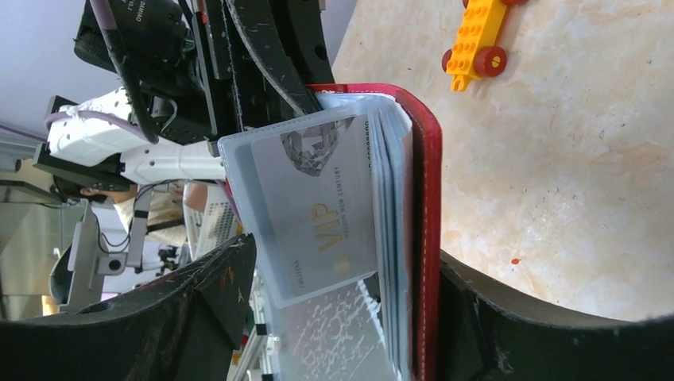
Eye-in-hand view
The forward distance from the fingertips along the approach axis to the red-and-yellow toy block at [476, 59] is 215 millimeters.
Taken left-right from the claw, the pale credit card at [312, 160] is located 5 millimeters to the left.
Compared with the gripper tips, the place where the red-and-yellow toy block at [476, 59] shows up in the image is higher.
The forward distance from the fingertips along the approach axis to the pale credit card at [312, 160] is 7 millimeters.
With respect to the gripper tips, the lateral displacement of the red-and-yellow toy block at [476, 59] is 132 millimeters to the right.
